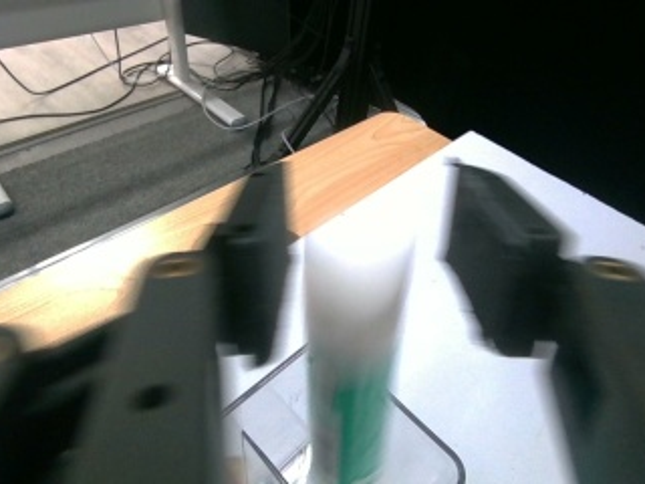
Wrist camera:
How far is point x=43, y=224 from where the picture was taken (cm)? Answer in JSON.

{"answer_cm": 115.1}

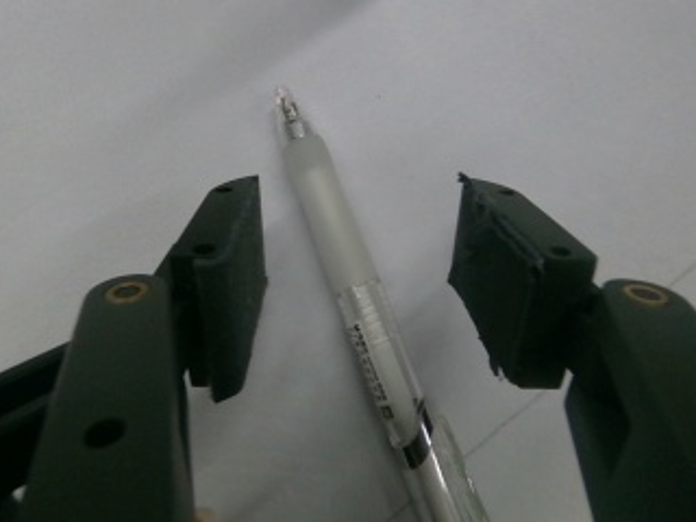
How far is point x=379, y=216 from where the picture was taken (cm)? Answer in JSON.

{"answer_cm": 12.4}

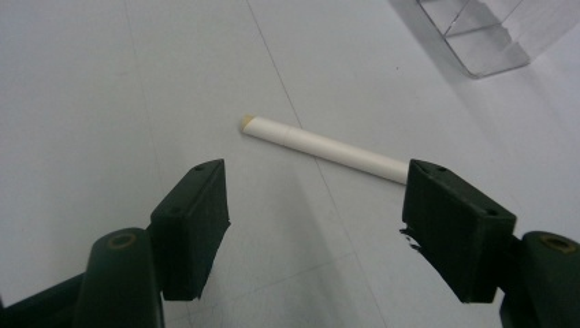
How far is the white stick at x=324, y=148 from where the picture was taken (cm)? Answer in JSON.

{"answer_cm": 18.1}

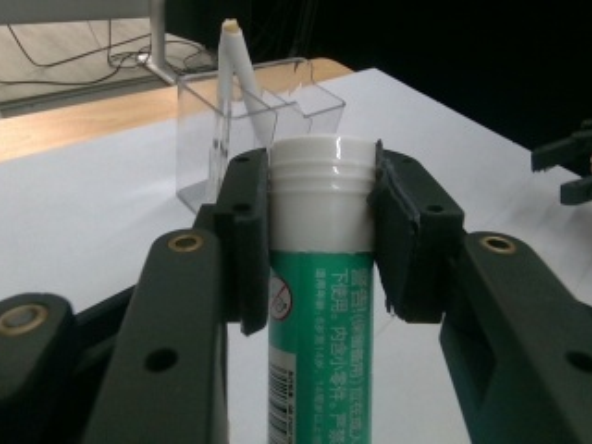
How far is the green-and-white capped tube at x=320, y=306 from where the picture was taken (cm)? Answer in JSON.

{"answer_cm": 9.4}

